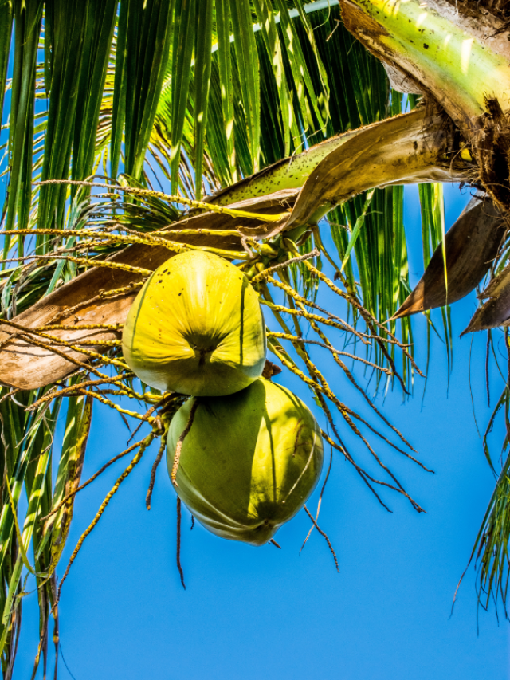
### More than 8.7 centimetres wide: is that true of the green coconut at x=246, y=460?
yes

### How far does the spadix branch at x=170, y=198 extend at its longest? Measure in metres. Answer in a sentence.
The true length of the spadix branch at x=170, y=198, not its pixel size, is 0.349 metres.

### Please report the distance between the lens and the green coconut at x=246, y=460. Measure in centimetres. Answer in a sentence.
The range from the camera to the green coconut at x=246, y=460 is 121.1 centimetres.

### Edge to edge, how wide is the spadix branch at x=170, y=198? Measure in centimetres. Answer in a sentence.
To fit around the spadix branch at x=170, y=198, the fingers should spread 1.1 centimetres.

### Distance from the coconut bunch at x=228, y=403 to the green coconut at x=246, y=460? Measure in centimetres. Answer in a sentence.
The distance of the green coconut at x=246, y=460 from the coconut bunch at x=228, y=403 is about 8.3 centimetres.

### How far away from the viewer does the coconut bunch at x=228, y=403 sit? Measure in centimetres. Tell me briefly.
The coconut bunch at x=228, y=403 sits 124.2 centimetres from the camera.

